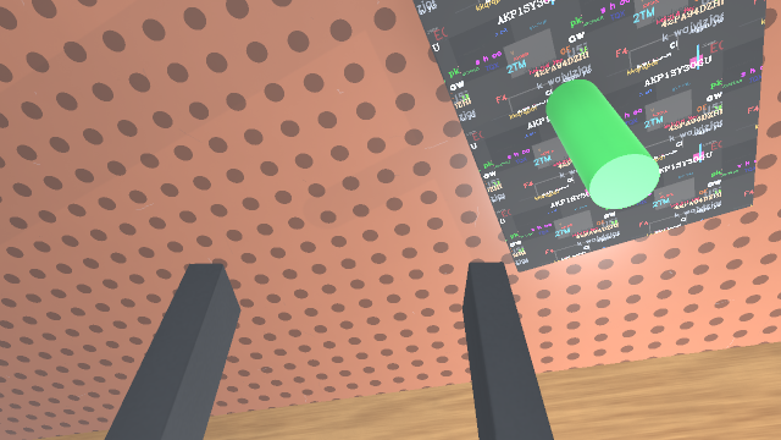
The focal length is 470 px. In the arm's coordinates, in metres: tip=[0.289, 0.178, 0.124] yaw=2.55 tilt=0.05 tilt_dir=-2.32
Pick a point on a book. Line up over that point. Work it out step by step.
Book: pixel (647, 77)
Going straight down, the gripper lands: above the image
Gap right in the image ~ 0.152 m
Gap up in the image ~ -0.041 m
Image right, in the arm's axes = (cos(yaw), sin(yaw)) = (cos(2.55), sin(2.55)) = (-0.830, 0.558)
Image up, in the arm's axes = (-sin(yaw), cos(yaw)) = (-0.558, -0.830)
Move = gap right * image right + gap up * image up = 0.152 * (-0.830, 0.558) + (-0.041) * (-0.558, -0.830) = (-0.103, 0.119) m
Target = tip + move = (0.289, 0.178) + (-0.103, 0.119) = (0.186, 0.297) m
Distance to move = sqrt((-0.103)**2 + 0.119**2) = 0.157 m
Lined up already (within 0.02 m)? 0.157 >= 0.02, so no
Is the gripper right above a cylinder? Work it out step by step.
Cylinder: pixel (601, 146)
Going straight down, the gripper lands: above the image
Gap right in the image ~ 0.104 m
Gap up in the image ~ -0.045 m
Image right, in the arm's axes = (cos(yaw), sin(yaw)) = (cos(2.55), sin(2.55)) = (-0.830, 0.558)
Image up, in the arm's axes = (-sin(yaw), cos(yaw)) = (-0.558, -0.830)
Move = gap right * image right + gap up * image up = 0.104 * (-0.830, 0.558) + (-0.045) * (-0.558, -0.830) = (-0.061, 0.095) m
Target = tip + move = (0.289, 0.178) + (-0.061, 0.095) = (0.228, 0.273) m
Distance to move = sqrt((-0.061)**2 + 0.095**2) = 0.113 m
Lined up (within 0.02 m)? 0.113 >= 0.02, so no
